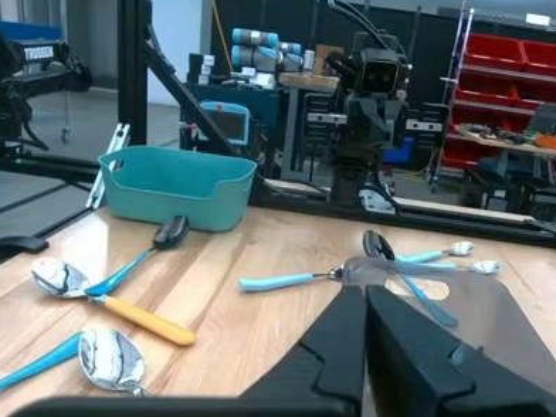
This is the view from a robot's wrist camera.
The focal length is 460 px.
Estimate the distance from the camera to the spot at pixel (x=203, y=14).
a. 97.4 cm
b. 418.5 cm
c. 201.9 cm
Answer: b.
Could you estimate how far the spot at pixel (x=243, y=237) is from the camera?
a. 63.0 cm
b. 30.2 cm
Answer: a.
The spot at pixel (x=236, y=9) further away than the spot at pixel (x=535, y=257)?
a. Yes
b. No
Answer: a.
Please verify whether the lens is less than 150 cm from the spot at pixel (x=505, y=271).
a. Yes
b. No
Answer: a.
Please determine how far apart the spot at pixel (x=131, y=65) and the spot at pixel (x=535, y=257) are.
a. 31.5 cm
b. 68.2 cm
c. 100.4 cm
d. 46.4 cm
Answer: b.
